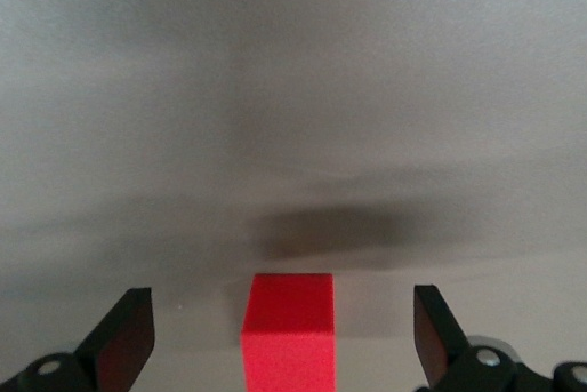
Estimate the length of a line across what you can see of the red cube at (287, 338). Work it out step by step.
Physical size ≈ 3.6 cm
Endpoints: (240, 338), (335, 338)
Size in pixels = 335 − 240 = 95 px
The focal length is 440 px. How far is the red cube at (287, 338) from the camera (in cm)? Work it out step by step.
Distance = focal length × physical size ÷ size in pixels = 440 × 3.6 ÷ 95 = 16.7 cm
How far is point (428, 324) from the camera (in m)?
0.128
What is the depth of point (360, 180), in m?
0.176
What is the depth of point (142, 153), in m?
0.174
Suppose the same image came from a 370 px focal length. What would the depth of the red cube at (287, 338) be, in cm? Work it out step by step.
Distance = focal length × physical size ÷ size in pixels = 370 × 3.6 ÷ 95 = 14.0 cm
